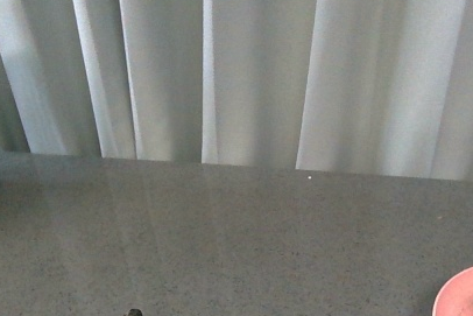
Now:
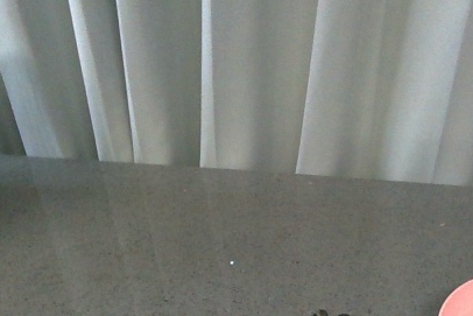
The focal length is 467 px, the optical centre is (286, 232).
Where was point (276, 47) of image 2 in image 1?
[276, 44]
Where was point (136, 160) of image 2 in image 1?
[139, 156]
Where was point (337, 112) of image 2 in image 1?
[336, 108]
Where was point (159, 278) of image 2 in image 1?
[162, 269]
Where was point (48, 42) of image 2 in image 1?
[52, 41]
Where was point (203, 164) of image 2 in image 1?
[204, 160]
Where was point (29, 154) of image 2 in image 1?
[34, 151]
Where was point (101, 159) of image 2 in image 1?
[105, 155]
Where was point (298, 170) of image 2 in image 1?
[298, 166]
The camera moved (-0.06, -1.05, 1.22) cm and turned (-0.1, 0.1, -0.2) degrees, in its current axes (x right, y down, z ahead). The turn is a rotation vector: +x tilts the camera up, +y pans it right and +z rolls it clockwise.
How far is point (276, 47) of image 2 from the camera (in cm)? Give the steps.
Same point in image 1: (276, 44)
Lens distortion: small
With the camera's turn undone = (276, 44) rotated by (0.1, -0.1, 0.2) degrees = (276, 43)
Disparity in y = 43 - 47 = -4 px, too small to triangulate
Depth ≈ 64.7 cm
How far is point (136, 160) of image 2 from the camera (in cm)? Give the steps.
Same point in image 1: (139, 156)
Lens distortion: small
With the camera's turn undone = (139, 156) rotated by (0.1, -0.1, 0.2) degrees = (138, 155)
Disparity in y = 155 - 160 = -5 px, too small to triangulate
Depth ≈ 76.7 cm
